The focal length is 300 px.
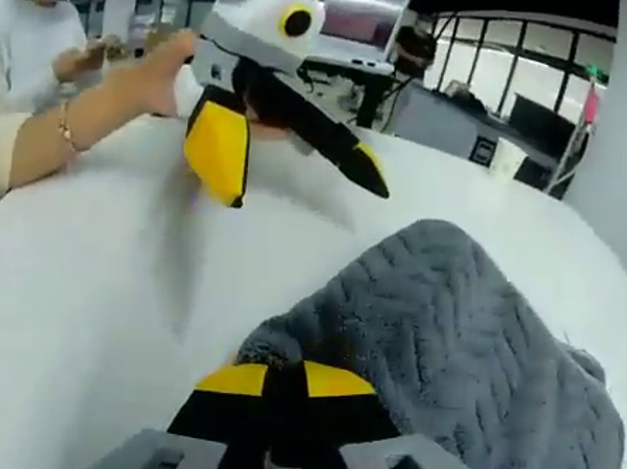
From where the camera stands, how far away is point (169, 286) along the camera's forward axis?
0.18 m

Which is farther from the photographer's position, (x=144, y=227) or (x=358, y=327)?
(x=144, y=227)

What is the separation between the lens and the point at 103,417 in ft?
0.32

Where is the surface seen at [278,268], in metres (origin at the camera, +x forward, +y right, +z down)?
(0.234, -0.028, 0.027)

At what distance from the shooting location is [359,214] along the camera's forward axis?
0.35 meters

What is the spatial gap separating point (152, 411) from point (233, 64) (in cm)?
21.6

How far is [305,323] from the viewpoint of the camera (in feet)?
0.48

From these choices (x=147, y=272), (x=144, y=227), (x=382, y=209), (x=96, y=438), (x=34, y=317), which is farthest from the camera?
(x=382, y=209)

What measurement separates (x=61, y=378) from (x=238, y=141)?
0.528 ft

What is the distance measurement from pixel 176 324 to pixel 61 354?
0.08 m

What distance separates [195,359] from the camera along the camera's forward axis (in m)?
0.15

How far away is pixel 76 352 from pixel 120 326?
3.4 cm

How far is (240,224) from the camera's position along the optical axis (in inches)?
10.55

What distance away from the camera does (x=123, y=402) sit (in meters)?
0.11

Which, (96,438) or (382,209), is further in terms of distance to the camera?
(382,209)

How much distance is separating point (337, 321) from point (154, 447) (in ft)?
0.36

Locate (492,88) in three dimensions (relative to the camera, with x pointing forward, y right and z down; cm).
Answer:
(344.4, 272.8, -210.4)

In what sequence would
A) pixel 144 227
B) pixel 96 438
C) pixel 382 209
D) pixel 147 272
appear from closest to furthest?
pixel 96 438 → pixel 147 272 → pixel 144 227 → pixel 382 209

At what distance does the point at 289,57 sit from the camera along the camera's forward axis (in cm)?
19.0

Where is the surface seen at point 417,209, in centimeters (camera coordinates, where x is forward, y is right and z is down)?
(42.3, 15.5, -3.6)

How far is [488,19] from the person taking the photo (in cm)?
307.8

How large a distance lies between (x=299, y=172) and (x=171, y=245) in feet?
0.76

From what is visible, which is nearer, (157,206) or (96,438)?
(96,438)
